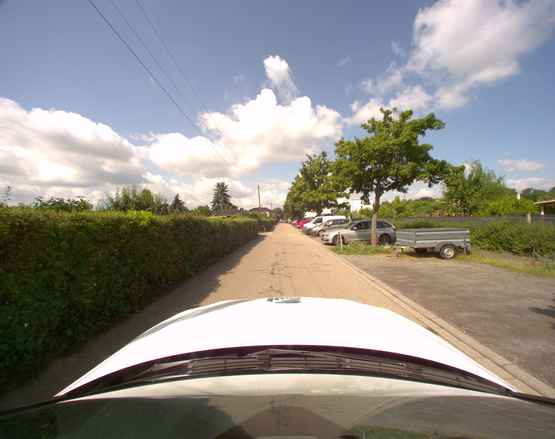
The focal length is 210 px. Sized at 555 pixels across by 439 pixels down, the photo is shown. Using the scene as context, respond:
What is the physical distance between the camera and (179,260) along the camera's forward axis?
210 inches

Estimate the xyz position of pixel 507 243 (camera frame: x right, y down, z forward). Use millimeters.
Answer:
(9114, 1000, 8374)

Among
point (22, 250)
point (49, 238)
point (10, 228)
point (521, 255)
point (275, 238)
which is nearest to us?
point (10, 228)

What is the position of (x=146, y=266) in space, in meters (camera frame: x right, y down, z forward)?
(-2.59, 0.92, 4.00)

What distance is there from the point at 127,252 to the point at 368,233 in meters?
11.7

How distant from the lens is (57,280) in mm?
2383

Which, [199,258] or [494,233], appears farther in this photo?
[494,233]

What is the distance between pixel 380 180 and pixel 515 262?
640 cm

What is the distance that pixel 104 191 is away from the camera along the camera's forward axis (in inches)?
401

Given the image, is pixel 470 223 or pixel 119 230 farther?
pixel 470 223

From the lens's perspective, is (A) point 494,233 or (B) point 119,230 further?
(A) point 494,233

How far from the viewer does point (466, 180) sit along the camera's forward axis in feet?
48.4

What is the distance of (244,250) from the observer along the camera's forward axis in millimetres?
10786

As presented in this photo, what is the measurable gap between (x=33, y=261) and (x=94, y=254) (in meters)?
0.63

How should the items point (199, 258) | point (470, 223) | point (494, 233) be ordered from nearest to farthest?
point (199, 258), point (494, 233), point (470, 223)

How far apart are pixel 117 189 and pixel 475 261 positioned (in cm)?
1504

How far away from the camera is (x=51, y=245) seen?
239 cm

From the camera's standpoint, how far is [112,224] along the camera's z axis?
309cm

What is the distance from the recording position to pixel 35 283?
2.13 m

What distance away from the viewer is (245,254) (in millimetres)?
9572

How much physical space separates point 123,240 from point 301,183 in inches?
853

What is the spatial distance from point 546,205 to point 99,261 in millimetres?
16571

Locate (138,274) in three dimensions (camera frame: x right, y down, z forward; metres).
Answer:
(-2.52, 0.98, 3.66)
